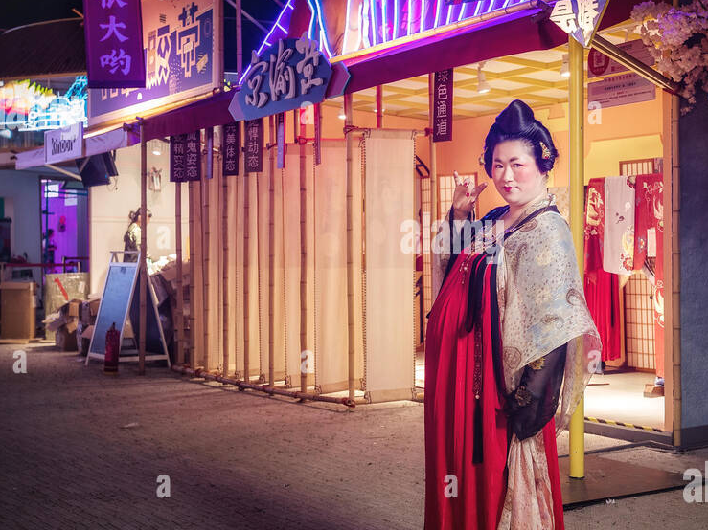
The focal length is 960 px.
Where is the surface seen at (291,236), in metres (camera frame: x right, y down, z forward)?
(-0.66, -0.30, 10.47)

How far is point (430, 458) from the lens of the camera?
387 centimetres

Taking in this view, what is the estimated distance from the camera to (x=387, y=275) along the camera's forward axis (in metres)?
9.70

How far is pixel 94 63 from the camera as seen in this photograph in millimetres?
13077

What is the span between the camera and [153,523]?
5.80m

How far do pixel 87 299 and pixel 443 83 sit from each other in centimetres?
1049

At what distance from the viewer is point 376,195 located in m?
9.68

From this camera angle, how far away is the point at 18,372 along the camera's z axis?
13175 mm

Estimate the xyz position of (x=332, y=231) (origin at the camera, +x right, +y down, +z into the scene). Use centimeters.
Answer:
(-21, -36, 1021)

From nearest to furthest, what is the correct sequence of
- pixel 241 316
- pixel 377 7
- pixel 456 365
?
pixel 456 365, pixel 377 7, pixel 241 316

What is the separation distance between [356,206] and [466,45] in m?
3.04

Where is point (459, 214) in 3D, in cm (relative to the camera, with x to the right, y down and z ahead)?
(47, -22, 426)

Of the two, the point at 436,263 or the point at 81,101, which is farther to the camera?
the point at 81,101

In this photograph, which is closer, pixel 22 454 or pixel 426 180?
pixel 22 454

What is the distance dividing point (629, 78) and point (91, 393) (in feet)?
22.7

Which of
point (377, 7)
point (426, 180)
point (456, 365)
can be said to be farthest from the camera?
point (426, 180)

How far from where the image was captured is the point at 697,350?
7177 mm

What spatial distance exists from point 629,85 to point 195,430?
5.81 metres

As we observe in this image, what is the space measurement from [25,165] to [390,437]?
13749 mm

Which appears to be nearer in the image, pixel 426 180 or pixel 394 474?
pixel 394 474

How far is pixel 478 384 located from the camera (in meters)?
3.72

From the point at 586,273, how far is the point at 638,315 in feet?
3.09

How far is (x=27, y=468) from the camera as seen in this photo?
738 centimetres
